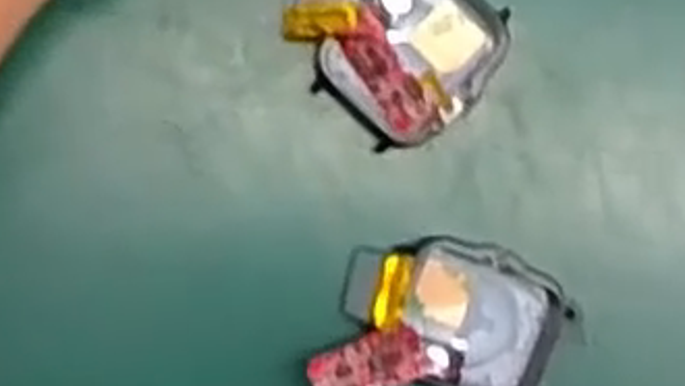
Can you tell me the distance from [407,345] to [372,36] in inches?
3.10

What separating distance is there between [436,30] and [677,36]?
0.07 m

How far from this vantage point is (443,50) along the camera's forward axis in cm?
37.1

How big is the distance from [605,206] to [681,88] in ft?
0.12

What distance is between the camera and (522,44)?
0.38 m

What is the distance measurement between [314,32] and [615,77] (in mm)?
83

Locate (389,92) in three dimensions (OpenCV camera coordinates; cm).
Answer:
(1.2, -2.5, 35.9)

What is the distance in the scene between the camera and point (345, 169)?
14.53 inches

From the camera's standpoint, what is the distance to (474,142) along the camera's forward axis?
0.37m

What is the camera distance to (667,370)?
381mm

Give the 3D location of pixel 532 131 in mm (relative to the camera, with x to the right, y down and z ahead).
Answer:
(51, -16, 375)

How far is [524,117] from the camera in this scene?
375 mm

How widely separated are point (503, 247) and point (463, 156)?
26 millimetres

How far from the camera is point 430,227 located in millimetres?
371

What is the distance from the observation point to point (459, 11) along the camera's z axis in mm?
370

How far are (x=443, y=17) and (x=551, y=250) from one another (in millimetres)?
68

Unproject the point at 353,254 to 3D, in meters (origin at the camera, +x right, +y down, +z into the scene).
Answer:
(0.003, 0.016, 0.369)

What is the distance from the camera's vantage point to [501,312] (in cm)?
37.2
